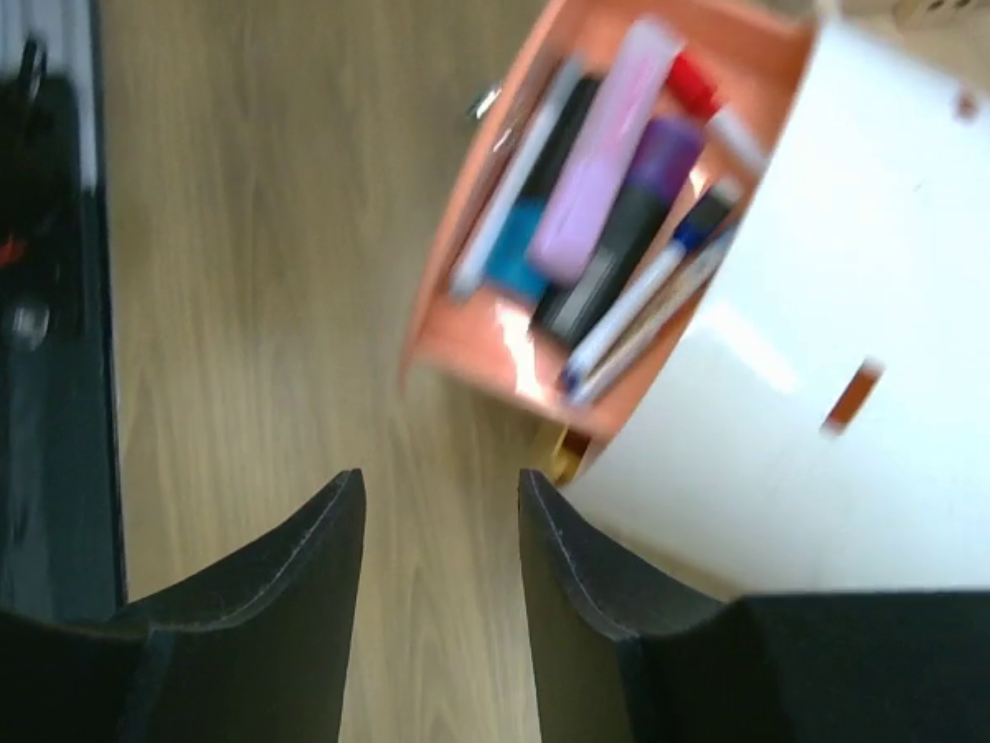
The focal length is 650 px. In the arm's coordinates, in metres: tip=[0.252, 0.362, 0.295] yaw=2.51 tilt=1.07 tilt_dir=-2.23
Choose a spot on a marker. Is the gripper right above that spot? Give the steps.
Marker: pixel (720, 198)
Going straight down, the gripper lands at: (435, 513)
Gap right in the picture ≈ 0.114 m
Gap up in the picture ≈ 0.120 m
Picture right, in the arm's axes = (cos(yaw), sin(yaw)) = (cos(2.51), sin(2.51)) = (-0.807, 0.590)
Picture up, in the arm's axes = (-sin(yaw), cos(yaw)) = (-0.590, -0.807)
Move = gap right × picture right + gap up × picture up = 0.114 × (-0.807, 0.590) + 0.120 × (-0.590, -0.807) = (-0.163, -0.030) m
Target = tip + move = (0.252, 0.362) + (-0.163, -0.030) = (0.089, 0.332) m
Distance to move = √((-0.163)² + (-0.030)²) = 0.166 m
Lined up (within 0.02 m)? 0.166 ≥ 0.02, so no
